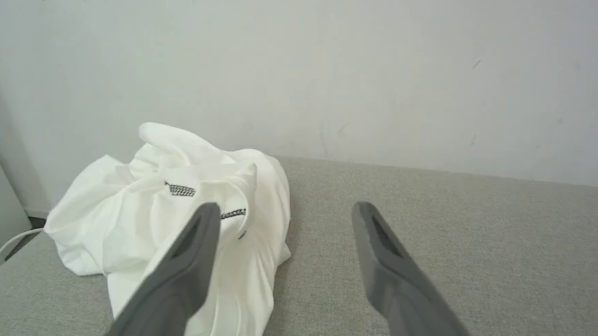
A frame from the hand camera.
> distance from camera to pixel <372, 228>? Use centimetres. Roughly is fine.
Approximately 9 cm.
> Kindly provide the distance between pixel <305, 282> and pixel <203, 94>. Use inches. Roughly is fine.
Roughly 19 in in a straight line.
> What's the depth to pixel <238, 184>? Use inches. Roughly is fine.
9 in, roughly.
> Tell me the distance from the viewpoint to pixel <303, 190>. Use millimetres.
Close to 397 mm.
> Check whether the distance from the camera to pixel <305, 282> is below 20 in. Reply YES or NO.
YES.
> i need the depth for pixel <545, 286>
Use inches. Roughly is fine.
Around 10 in.
